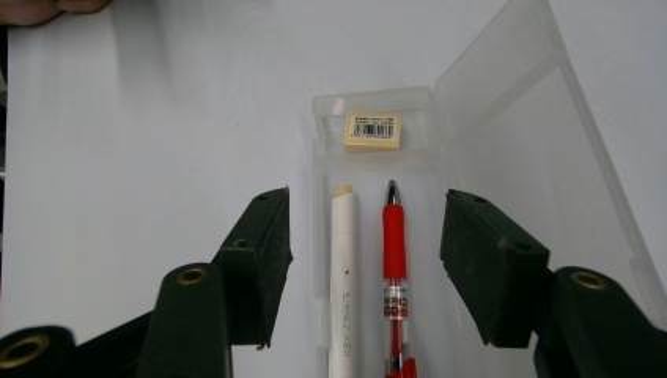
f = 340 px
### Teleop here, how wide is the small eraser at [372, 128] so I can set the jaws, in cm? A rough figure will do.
3

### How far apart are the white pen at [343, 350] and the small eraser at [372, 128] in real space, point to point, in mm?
120

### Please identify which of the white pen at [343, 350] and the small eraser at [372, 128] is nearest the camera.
white pen

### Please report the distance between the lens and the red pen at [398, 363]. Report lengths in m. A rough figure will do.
0.16

